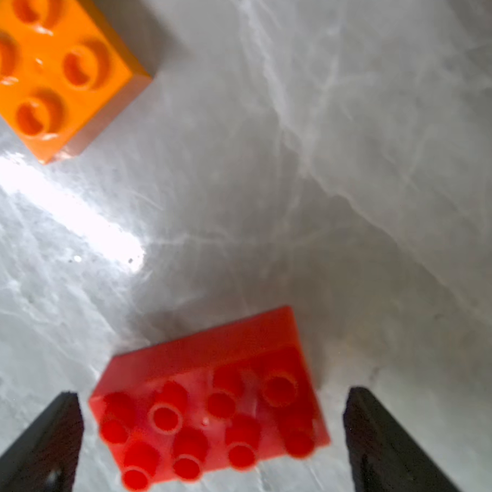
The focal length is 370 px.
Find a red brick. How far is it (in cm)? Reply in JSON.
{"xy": [208, 416], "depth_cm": 9.7}
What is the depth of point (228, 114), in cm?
10.3
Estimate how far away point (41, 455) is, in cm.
7.8
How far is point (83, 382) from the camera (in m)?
0.13
